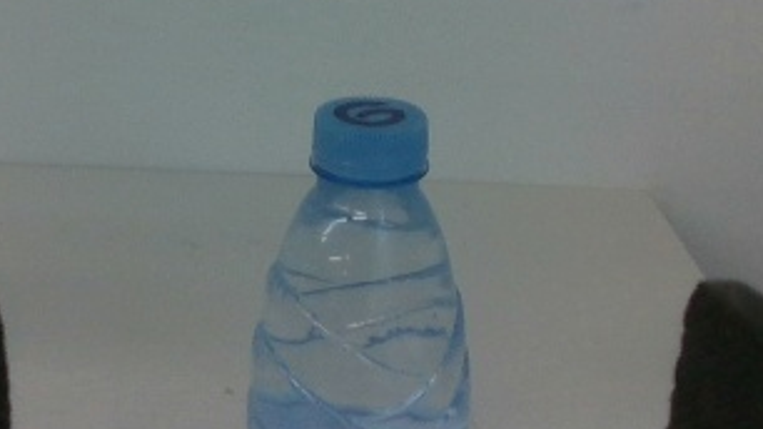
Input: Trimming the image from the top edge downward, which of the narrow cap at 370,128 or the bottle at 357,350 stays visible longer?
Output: The bottle
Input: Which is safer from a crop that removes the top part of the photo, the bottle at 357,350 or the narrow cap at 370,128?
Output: The bottle
